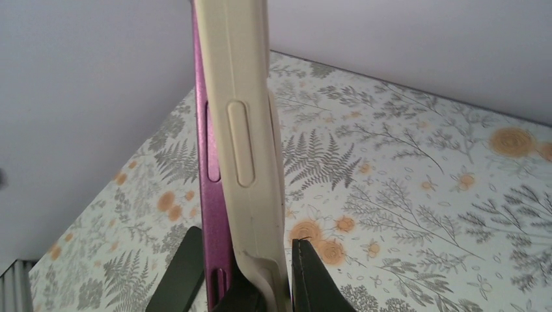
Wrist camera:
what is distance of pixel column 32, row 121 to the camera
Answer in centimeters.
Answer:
Roughly 54.8 centimeters.
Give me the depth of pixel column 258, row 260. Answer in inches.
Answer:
Roughly 2.6 inches.
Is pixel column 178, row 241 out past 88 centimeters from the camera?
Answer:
Nope.
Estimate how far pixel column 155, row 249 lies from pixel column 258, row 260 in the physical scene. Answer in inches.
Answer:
Roughly 18.7 inches.
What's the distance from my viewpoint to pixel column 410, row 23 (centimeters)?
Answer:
Roughly 32.3 centimeters.
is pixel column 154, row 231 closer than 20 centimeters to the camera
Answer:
Nope.
